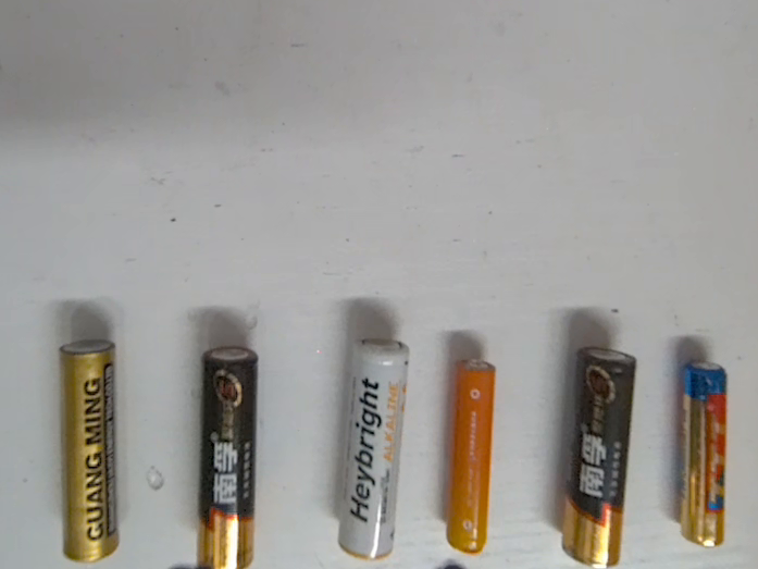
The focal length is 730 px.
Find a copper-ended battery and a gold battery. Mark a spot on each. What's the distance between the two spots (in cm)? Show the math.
Copper-ended battery: at (595, 491), depth ≈ 18.1 cm
Gold battery: at (87, 360), depth ≈ 17.6 cm
Difference across the image ≈ 12.8 cm
Depth difference = 18.1 - 17.6 = 0.5 cm
Total distance = √(difference across the image² + depth difference²) = √(12.8² + 0.5²) = 12.8 cm
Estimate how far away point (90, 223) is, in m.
0.19
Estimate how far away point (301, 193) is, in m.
0.19
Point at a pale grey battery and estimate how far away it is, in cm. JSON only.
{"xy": [377, 355], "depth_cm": 17.9}
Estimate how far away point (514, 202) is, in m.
0.19
